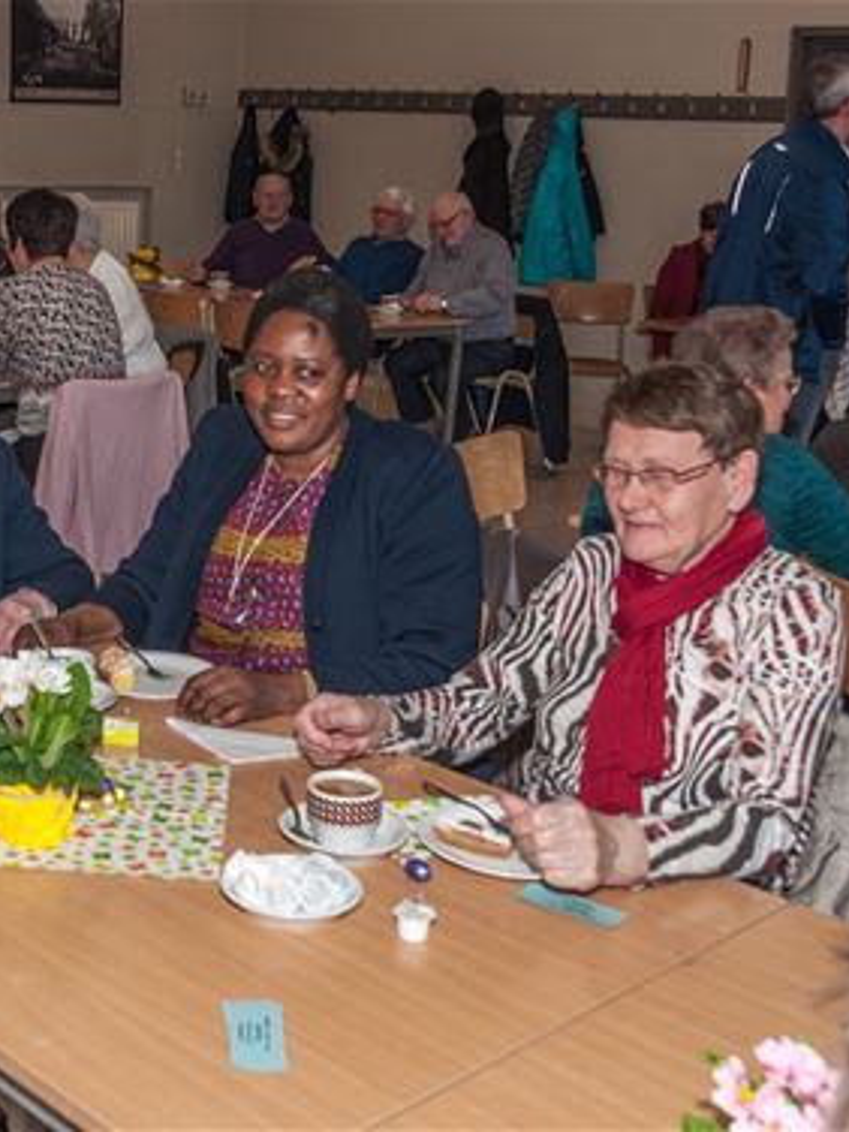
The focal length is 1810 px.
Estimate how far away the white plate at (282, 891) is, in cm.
192.8
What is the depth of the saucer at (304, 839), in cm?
211.7
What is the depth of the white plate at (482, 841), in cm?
205.9
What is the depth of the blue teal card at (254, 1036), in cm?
165.3
